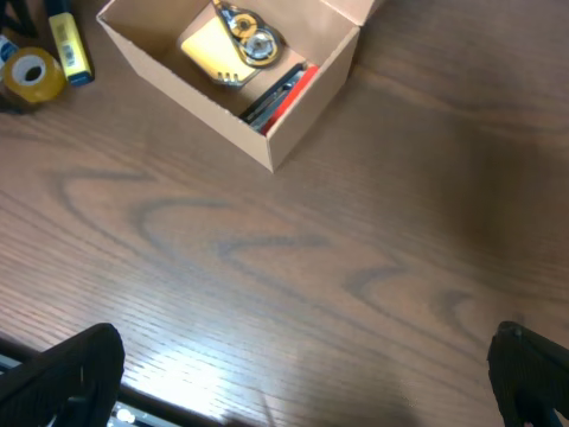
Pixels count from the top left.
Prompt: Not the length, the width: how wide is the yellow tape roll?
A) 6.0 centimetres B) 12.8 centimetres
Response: A

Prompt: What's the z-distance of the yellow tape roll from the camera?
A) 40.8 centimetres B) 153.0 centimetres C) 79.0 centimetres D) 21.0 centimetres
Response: A

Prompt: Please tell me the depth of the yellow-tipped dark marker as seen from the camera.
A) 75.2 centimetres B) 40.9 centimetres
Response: B

